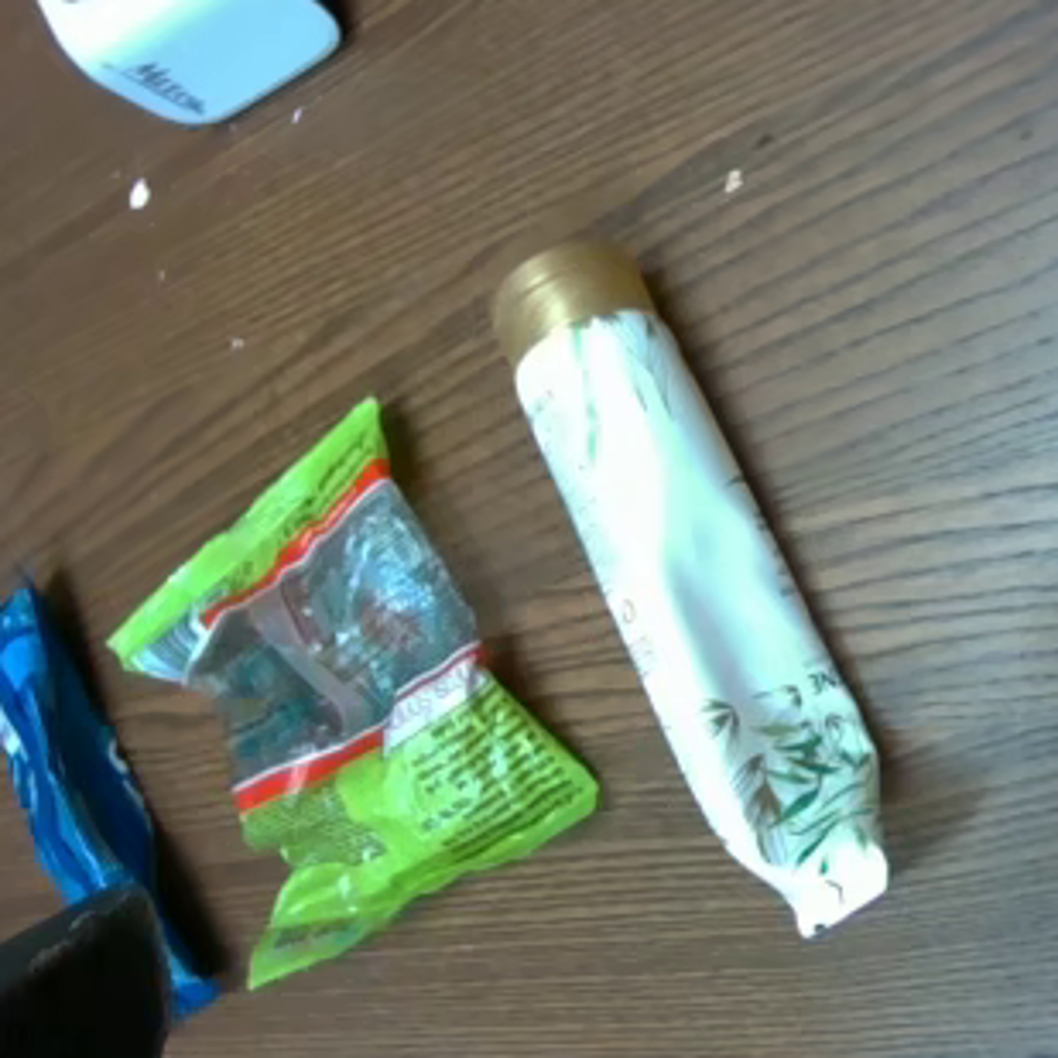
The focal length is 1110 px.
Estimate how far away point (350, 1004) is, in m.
0.423
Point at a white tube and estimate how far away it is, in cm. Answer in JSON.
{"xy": [741, 679], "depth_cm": 30.0}
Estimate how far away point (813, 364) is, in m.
0.333
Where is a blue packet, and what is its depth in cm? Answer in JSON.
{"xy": [80, 792], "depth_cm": 44.7}
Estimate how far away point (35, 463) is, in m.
0.497
